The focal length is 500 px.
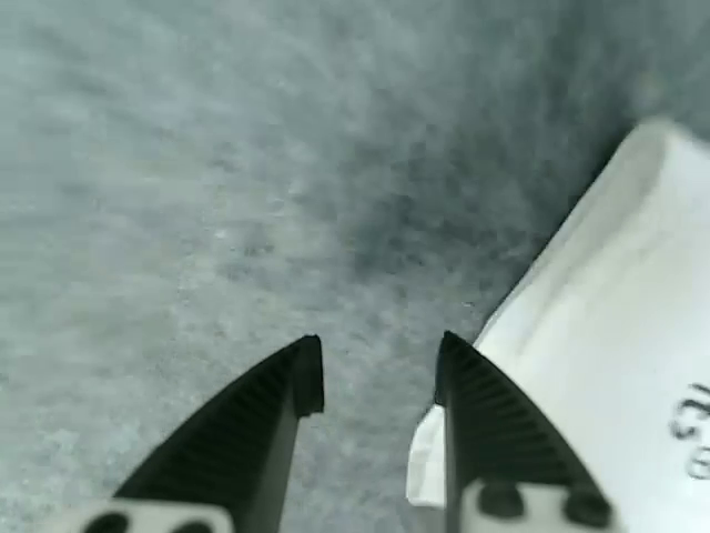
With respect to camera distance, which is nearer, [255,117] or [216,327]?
[255,117]

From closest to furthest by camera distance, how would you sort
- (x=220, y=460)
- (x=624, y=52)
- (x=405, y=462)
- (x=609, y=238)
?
(x=220, y=460) < (x=624, y=52) < (x=609, y=238) < (x=405, y=462)

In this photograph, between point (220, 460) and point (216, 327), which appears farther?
point (216, 327)

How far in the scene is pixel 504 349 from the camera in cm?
15.3

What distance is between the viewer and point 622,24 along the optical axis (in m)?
0.115

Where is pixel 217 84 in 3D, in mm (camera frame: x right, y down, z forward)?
(-32, -43, 118)

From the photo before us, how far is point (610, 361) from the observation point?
156 mm

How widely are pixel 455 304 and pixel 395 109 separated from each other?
58mm

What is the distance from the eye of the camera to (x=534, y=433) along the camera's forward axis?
9.2cm

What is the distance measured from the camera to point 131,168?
126 mm

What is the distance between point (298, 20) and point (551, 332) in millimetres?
110

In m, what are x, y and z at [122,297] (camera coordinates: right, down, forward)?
(-0.065, 0.008, 0.141)

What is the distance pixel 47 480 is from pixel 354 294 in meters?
0.123

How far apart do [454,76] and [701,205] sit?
0.255 feet

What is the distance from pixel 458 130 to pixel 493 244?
1.30 inches

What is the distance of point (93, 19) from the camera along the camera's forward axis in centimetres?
11.1

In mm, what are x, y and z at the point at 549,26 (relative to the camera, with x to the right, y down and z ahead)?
(45, -55, 115)

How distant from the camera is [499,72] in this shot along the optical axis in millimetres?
119

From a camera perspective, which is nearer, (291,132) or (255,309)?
(291,132)

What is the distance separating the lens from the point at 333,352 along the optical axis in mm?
151

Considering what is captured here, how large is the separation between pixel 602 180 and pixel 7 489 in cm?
21.0

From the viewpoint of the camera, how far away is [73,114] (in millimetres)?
120

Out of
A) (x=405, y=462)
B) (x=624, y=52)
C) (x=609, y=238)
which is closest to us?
(x=624, y=52)
